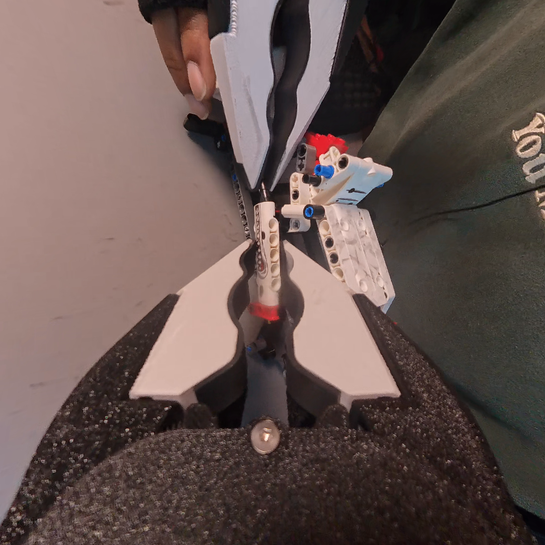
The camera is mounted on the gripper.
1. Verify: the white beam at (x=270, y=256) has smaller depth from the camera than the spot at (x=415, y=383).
nope
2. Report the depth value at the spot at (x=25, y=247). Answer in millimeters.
Looks like 118 mm.
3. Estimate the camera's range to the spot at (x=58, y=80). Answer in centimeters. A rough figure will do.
Estimated at 13 cm.
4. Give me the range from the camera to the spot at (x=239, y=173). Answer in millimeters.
It's about 187 mm away.
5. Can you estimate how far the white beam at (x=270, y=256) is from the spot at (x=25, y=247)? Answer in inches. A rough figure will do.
Close to 4 in.
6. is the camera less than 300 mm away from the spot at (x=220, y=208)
yep
